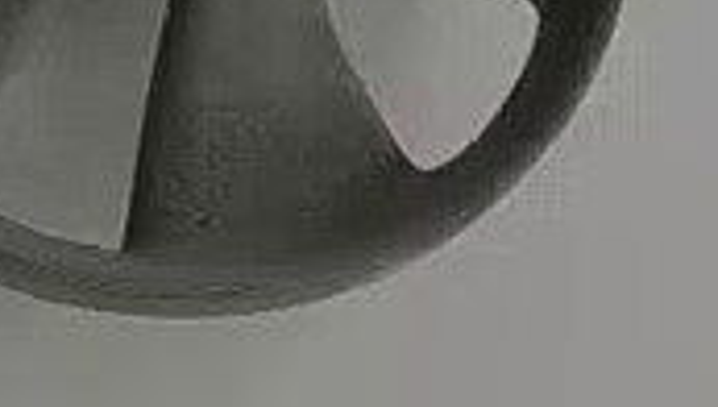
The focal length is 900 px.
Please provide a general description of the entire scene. The photo shows part of a dark grey, rounded object with a curved rim and openings, resembling a wheel. It appears against a plain, light grey background. The upper part of the object extends beyond the frame.
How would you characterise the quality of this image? The image is blurry and dim, with visible compression artefacts.
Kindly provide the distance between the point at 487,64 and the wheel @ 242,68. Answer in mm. 155
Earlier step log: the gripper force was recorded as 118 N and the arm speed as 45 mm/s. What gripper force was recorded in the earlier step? The recorded gripper force was 118 N.
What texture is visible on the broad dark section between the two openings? Faint, uneven speckling
